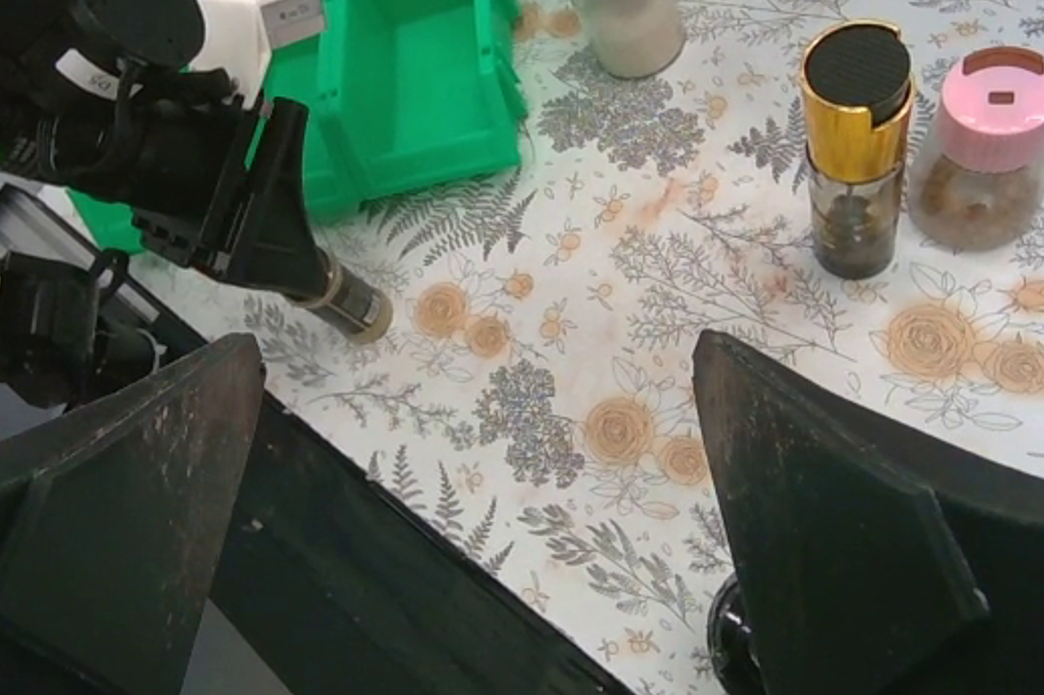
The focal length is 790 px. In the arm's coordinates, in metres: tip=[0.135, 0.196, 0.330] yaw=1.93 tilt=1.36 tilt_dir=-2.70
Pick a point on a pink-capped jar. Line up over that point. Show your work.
Pink-capped jar: at (976, 180)
Spot straight below the gripper: (720, 544)
Offset right in the image ≈ 0.148 m
Offset up in the image ≈ 0.147 m
Image right, in the arm's axes = (cos(yaw), sin(yaw)) = (cos(1.93), sin(1.93)) = (-0.352, 0.936)
Image up, in the arm's axes = (-sin(yaw), cos(yaw)) = (-0.936, -0.352)
Move = offset right × image right + offset up × image up = 0.148 × (-0.352, 0.936) + 0.147 × (-0.936, -0.352) = (-0.190, 0.087) m
Target = tip + move = (0.135, 0.196) + (-0.190, 0.087) = (-0.055, 0.283) m
Length of the move = √((-0.190)² + 0.087²) = 0.209 m
Lined up before moving (within 0.02 m)? 0.209 ≥ 0.02, so no
